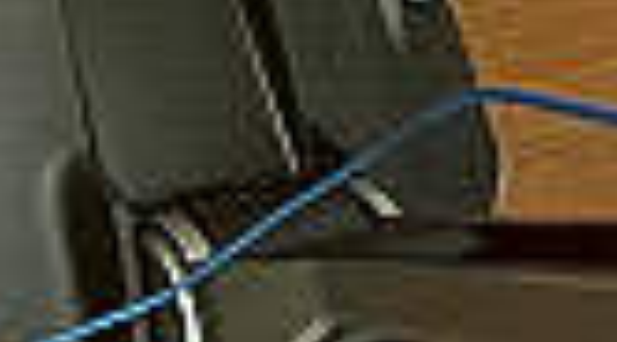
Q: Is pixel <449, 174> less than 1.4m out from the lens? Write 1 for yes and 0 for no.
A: 1
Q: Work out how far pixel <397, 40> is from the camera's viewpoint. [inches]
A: 26.3in
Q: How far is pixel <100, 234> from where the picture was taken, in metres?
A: 0.436m
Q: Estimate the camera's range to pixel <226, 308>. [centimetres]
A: 38.3cm
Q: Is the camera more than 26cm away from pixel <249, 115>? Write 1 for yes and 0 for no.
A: 1
